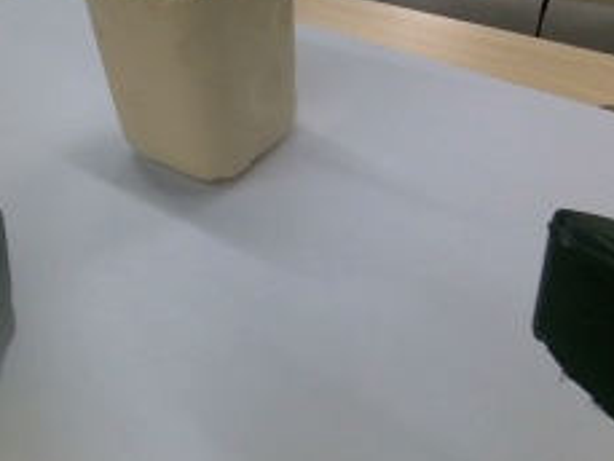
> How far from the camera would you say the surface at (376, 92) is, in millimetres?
about 368mm
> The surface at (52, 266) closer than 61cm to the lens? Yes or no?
yes
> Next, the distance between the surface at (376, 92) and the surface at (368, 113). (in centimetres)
about 2.3cm
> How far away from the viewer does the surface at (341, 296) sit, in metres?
about 0.258m
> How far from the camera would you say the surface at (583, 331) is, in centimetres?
about 9.1cm
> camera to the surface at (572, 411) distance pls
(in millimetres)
about 222mm
